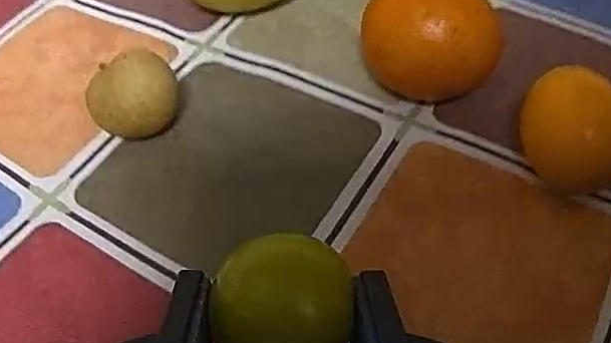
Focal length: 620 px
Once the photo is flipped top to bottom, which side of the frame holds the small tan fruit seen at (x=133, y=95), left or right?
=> left
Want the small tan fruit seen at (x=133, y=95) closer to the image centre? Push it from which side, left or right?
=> left
